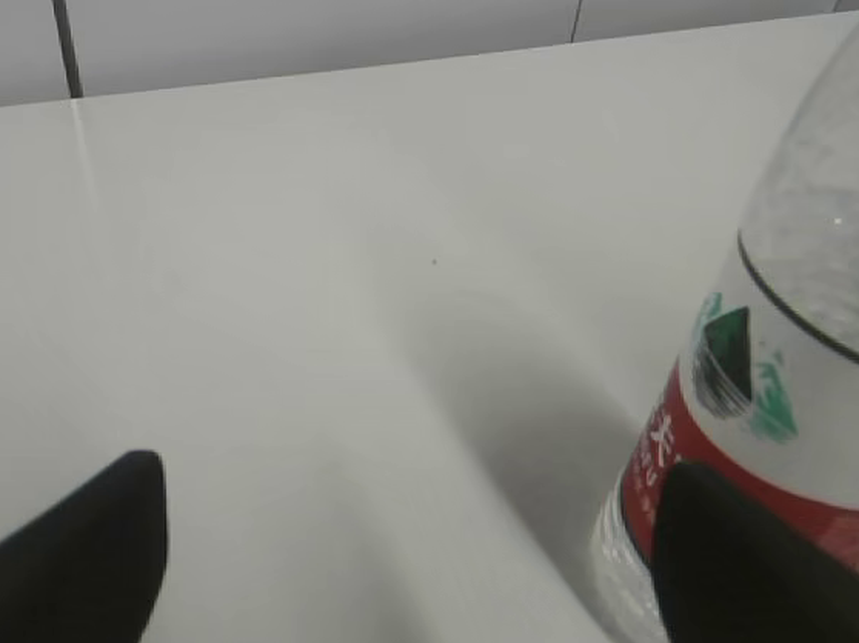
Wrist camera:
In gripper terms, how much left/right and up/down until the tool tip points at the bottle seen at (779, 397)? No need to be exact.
7 centimetres to the right and 0 centimetres up
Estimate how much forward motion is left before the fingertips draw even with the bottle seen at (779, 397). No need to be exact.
~3 centimetres
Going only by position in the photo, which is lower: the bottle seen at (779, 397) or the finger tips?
the finger tips
